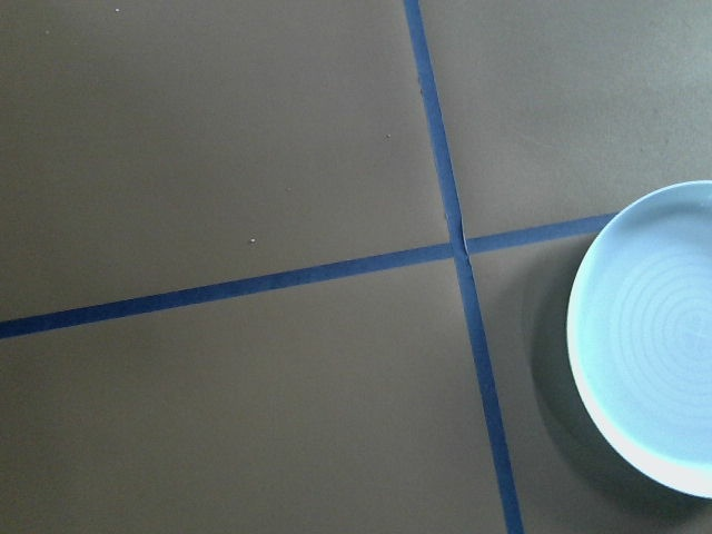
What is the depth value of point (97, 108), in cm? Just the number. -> 35.1
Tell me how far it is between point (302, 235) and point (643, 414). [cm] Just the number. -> 24.4
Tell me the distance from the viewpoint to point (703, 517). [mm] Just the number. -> 329
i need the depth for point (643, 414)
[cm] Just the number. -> 32.8
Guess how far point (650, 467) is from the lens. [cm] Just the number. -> 31.8
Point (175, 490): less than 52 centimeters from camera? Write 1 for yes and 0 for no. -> 1
